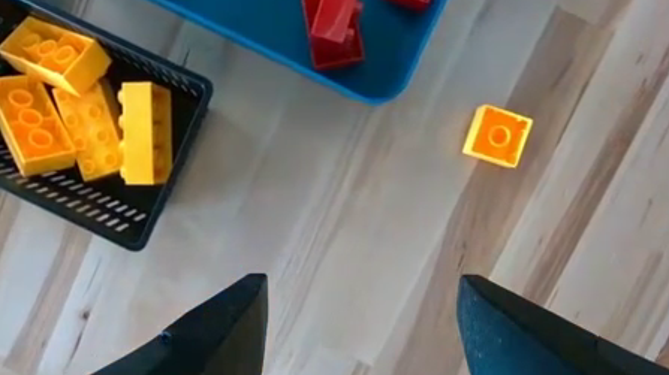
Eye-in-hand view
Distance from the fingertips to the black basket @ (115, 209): 26.4 centimetres.
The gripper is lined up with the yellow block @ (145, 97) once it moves 12.5 centimetres to the left and 2.1 centimetres up.
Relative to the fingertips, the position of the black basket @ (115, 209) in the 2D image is higher.
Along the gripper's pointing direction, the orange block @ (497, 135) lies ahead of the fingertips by 21.8 centimetres.
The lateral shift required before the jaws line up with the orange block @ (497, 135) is 10.0 centimetres to the right.
